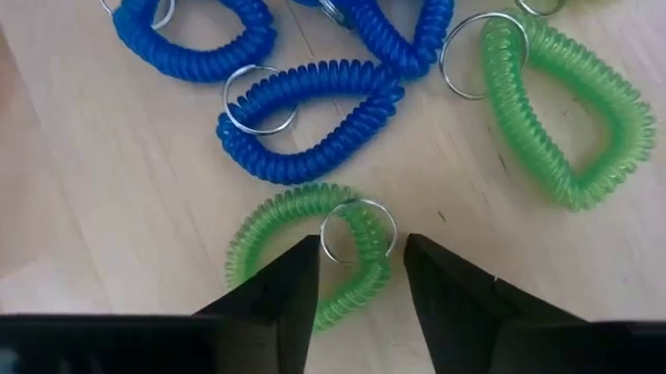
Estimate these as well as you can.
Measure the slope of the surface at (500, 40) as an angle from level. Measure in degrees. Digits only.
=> 13
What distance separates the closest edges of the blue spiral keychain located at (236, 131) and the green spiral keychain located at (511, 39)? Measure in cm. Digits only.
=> 1.2
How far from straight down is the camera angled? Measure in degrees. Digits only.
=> 11
